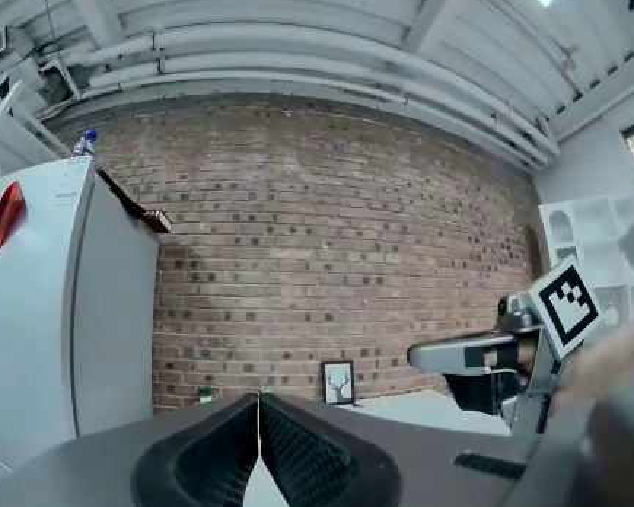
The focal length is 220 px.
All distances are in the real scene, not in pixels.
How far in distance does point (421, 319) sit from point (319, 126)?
4.100ft

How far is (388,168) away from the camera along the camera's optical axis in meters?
1.368

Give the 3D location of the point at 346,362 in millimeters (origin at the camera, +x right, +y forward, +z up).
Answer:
(154, 966, -496)

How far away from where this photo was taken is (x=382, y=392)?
39.15 inches

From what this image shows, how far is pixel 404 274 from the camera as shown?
3.925ft

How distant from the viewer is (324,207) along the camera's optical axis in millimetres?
1157

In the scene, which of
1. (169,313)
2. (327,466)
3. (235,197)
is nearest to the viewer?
(327,466)

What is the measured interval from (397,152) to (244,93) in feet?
3.394

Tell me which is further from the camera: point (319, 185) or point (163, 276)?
point (319, 185)

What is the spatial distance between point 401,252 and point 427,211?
1.193 feet

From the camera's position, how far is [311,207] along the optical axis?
1135mm

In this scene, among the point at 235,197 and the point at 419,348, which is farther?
the point at 235,197

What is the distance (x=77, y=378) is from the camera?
9.84 inches

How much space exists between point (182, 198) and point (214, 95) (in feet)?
2.609

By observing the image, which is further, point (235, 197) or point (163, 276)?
point (235, 197)

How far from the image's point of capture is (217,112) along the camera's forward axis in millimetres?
1161

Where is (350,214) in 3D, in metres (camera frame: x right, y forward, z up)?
(0.176, 1.191, 0.201)

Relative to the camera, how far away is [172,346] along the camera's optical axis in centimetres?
76.4

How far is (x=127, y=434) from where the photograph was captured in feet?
0.131

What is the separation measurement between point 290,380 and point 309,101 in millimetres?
1651

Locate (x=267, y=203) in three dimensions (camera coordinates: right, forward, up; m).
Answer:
(-0.236, 1.075, 0.253)

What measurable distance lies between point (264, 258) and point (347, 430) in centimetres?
96.4

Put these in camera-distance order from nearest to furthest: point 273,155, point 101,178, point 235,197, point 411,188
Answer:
point 101,178 < point 235,197 < point 273,155 < point 411,188
